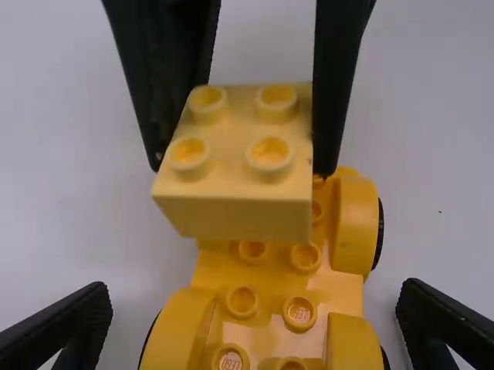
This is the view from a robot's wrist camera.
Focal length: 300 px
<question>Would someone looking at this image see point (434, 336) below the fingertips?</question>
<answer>yes</answer>
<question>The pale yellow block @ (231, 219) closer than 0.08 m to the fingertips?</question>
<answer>yes</answer>
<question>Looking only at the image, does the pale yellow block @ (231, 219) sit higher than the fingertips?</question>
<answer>yes</answer>
